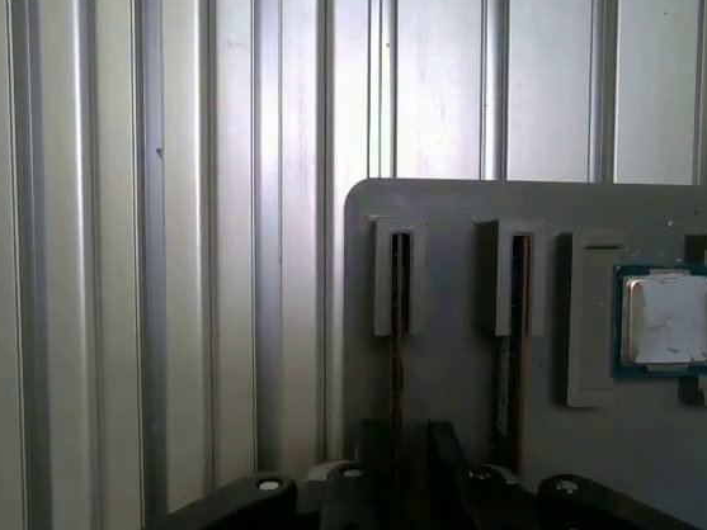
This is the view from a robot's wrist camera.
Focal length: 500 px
As the crow flies, the surface at (x=50, y=316) to the surface at (x=656, y=288) is 203 mm.
Looking through the camera, the surface at (x=50, y=316) is about 175 mm away.
In camera coordinates, the surface at (x=84, y=70) has a depth of 173 mm.
In camera coordinates, the surface at (x=460, y=408) has a depth of 168 mm.
The distance from the surface at (x=273, y=413) to the surface at (x=460, y=408) is 65 mm.
The distance between the lens and the surface at (x=273, y=413) is 176 mm.
